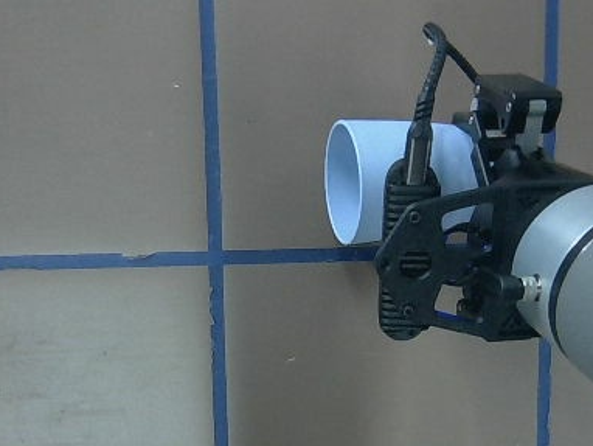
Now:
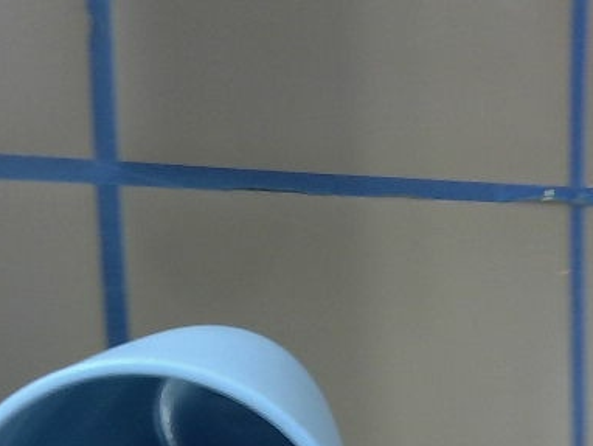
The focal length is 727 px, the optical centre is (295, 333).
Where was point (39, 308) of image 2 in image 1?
out of view
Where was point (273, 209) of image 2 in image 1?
out of view
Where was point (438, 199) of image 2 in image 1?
out of view
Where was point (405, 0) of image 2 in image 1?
out of view
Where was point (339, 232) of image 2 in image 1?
out of view
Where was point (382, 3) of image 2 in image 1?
out of view
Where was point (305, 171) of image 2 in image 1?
out of view
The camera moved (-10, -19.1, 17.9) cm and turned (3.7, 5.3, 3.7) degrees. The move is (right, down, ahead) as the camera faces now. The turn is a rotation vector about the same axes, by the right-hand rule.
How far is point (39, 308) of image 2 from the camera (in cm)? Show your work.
Same point in image 1: out of view, so can't triangulate
Depth by eye ≈ 29.2 cm
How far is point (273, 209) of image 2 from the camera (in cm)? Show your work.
Same point in image 1: out of view, so can't triangulate
Depth by eye ≈ 30.9 cm
